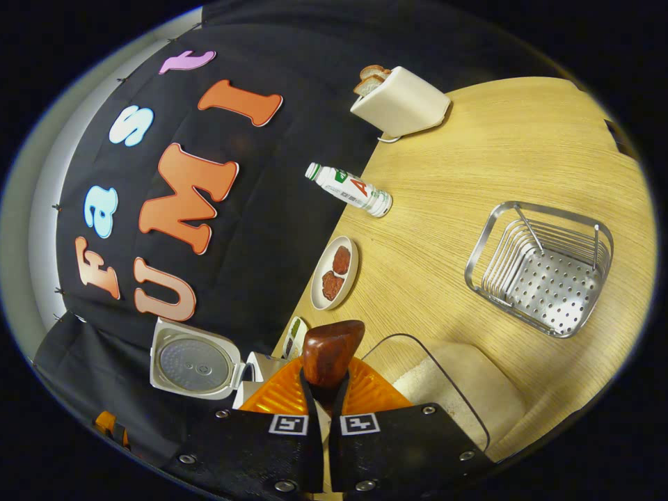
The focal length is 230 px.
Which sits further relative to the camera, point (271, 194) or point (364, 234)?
point (271, 194)

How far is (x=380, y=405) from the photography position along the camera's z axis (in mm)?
79

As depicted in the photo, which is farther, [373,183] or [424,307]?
[373,183]

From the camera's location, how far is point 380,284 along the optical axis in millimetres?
399

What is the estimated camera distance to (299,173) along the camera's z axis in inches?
27.58

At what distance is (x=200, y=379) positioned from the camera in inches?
14.90

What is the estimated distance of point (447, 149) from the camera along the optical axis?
12.97 inches

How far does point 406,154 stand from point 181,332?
0.693 metres

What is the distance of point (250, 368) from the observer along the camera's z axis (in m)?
0.440

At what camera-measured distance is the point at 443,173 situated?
33.1cm

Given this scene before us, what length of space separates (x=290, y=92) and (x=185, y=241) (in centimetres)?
70.5

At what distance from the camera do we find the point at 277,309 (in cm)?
87.9

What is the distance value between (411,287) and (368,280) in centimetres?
12.7

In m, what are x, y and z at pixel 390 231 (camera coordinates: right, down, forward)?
(0.112, -0.043, 0.428)

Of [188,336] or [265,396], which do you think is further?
[188,336]

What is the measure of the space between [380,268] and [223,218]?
0.565 metres

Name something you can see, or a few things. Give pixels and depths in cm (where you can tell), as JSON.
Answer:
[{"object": "wooden spoon", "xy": [331, 351], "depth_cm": 9.5}, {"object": "wooden table", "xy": [501, 161]}, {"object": "plate", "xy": [334, 271], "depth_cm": 56.9}, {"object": "toaster", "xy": [401, 104], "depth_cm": 32.9}, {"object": "glass rice container", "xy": [446, 389]}, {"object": "white bottle", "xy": [351, 191], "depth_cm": 41.8}]

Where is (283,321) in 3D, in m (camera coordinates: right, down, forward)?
(-0.218, 0.349, 0.911)
